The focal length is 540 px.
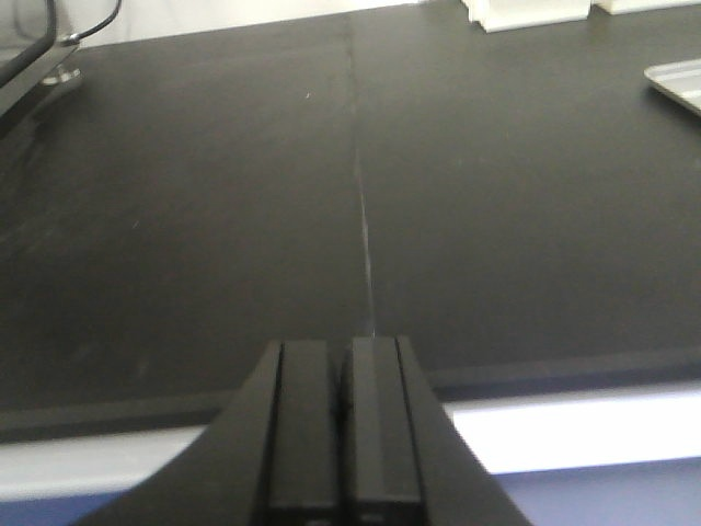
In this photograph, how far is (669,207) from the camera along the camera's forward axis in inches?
14.11

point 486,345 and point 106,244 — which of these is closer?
point 486,345

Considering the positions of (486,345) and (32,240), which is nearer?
(486,345)

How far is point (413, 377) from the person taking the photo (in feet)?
0.33

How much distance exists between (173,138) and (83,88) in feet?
0.83

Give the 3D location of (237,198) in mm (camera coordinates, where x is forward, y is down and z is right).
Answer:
(433, -33, -82)

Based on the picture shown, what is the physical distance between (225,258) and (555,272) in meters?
0.21

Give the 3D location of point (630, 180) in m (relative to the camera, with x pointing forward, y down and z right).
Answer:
(0.389, -0.043, 0.208)

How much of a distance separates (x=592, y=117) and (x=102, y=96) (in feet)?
1.83

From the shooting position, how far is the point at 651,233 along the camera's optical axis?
0.34 meters

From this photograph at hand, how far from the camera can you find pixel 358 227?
1.247ft

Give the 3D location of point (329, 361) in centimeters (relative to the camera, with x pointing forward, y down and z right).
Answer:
(10.8, 2.4, -0.2)

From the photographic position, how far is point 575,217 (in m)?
0.36

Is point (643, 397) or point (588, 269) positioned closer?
point (643, 397)

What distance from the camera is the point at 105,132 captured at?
57.9 cm

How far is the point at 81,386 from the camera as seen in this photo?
29.0 centimetres

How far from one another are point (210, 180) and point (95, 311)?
164 mm

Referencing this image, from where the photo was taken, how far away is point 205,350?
0.30 meters

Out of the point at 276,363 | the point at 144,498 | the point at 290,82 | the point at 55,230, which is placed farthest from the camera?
the point at 290,82

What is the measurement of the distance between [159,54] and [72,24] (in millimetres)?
206

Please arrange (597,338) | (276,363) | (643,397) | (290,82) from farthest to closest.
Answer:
(290,82), (597,338), (643,397), (276,363)

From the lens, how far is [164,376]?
0.953 ft

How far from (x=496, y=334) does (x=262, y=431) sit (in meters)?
0.23
